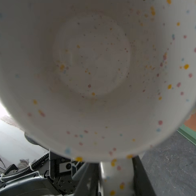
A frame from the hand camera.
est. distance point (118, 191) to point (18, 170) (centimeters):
36
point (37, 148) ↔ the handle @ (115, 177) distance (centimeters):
74
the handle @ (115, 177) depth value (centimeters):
8
